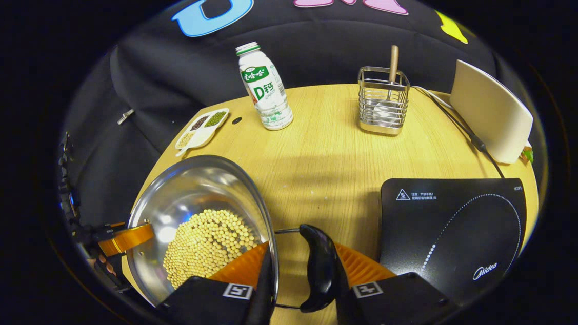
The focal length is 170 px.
[request] Please compare point [355, 149] and point [199, 260] and say which is nearer to the camera.
[reply] Point [199, 260]
[request] Please compare point [198, 258] and point [365, 97] and say which is nearer to the camera.
[reply] Point [198, 258]
[request] Please compare point [247, 245] and point [367, 183] and say which is nearer to the camera.
[reply] Point [247, 245]
[request] Depth to point [344, 194], please. Use centimeters. Round it.
[reply] 19 cm
